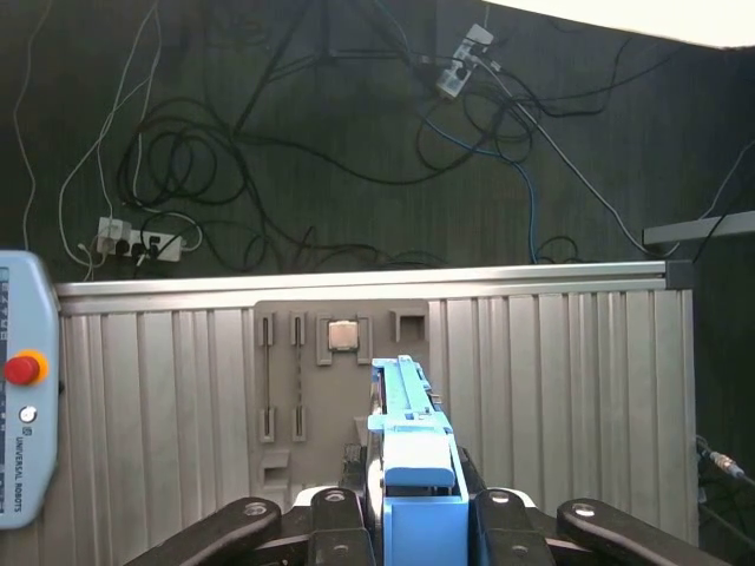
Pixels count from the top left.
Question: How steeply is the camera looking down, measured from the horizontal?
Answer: ~84 degrees.

